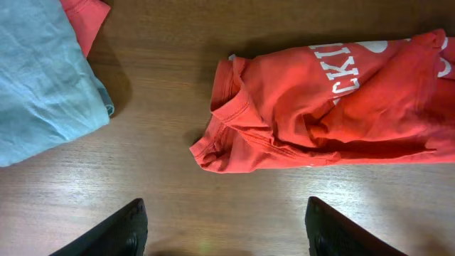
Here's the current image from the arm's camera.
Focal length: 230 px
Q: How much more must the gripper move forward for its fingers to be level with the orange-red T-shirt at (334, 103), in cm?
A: 20.4cm
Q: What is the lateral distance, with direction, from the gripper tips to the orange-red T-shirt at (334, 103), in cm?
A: right 13.4cm
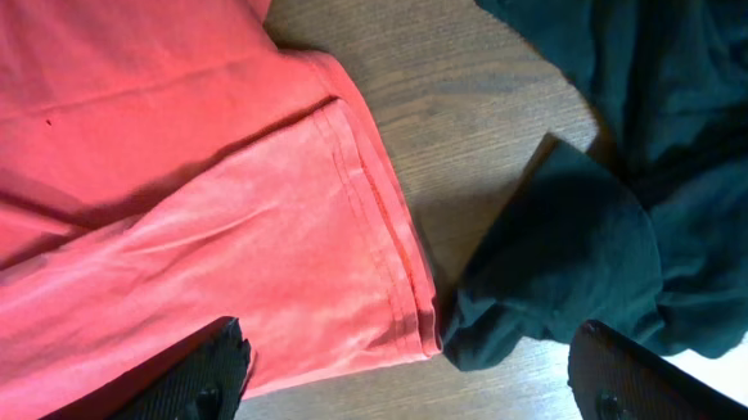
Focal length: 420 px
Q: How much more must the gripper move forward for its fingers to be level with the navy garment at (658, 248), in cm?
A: 10.1cm
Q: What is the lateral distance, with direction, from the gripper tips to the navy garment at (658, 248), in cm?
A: right 12.2cm
